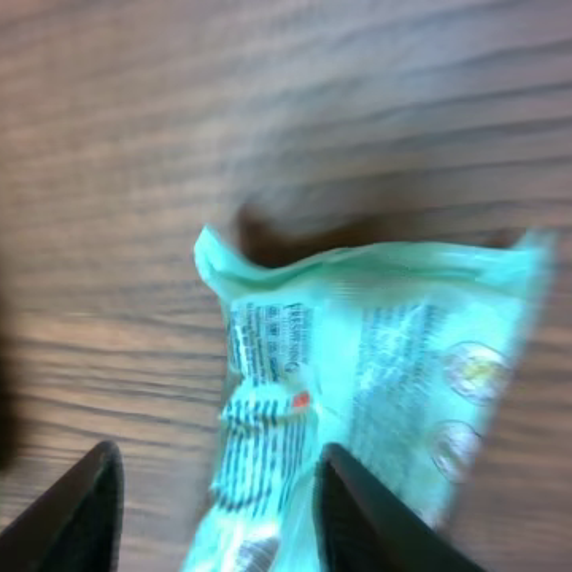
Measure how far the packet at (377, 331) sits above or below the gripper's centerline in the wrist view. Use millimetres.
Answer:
Up 10 mm.
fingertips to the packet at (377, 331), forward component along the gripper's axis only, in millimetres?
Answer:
35 mm.
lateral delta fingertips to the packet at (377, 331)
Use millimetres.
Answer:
Right 38 mm.
